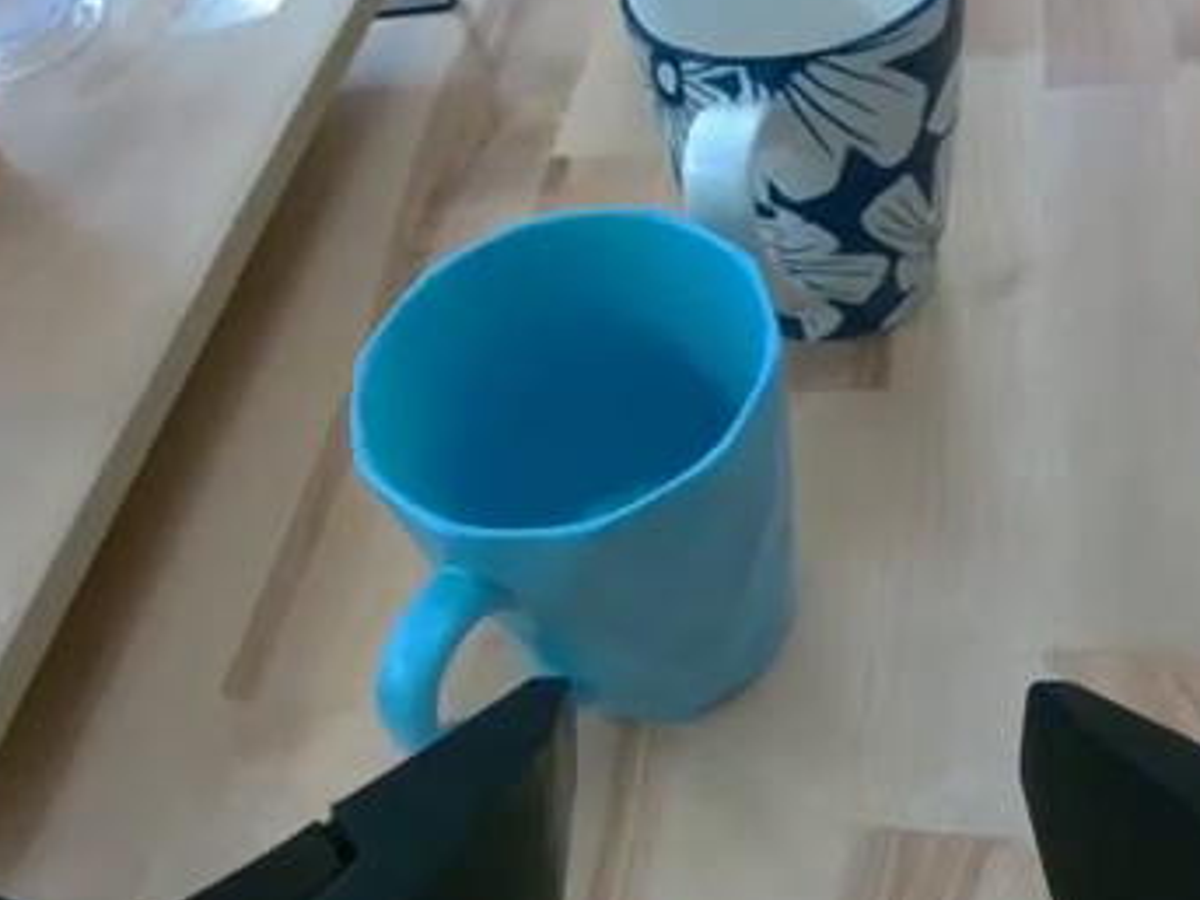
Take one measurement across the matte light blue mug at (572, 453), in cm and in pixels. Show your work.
Actual span ≈ 11.0 cm
Opposite edges: (548, 217), (598, 704)
Span in pixels = √((598 − 548)² + (704 − 217)²) = 490 px
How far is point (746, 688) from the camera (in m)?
0.284
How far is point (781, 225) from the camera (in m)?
0.292
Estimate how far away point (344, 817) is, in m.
0.075
